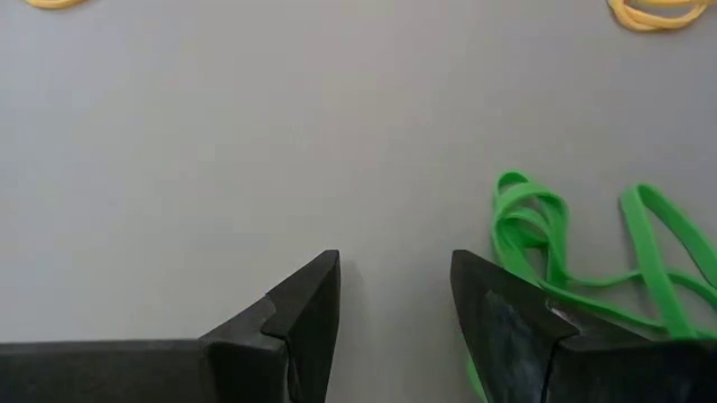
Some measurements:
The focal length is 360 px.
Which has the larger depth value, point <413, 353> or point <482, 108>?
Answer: point <482, 108>
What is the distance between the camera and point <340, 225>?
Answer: 13 cm
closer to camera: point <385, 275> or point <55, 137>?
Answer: point <385, 275>
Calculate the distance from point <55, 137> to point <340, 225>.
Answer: 12 cm
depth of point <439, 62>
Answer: 15 cm
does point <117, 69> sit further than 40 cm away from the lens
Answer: no
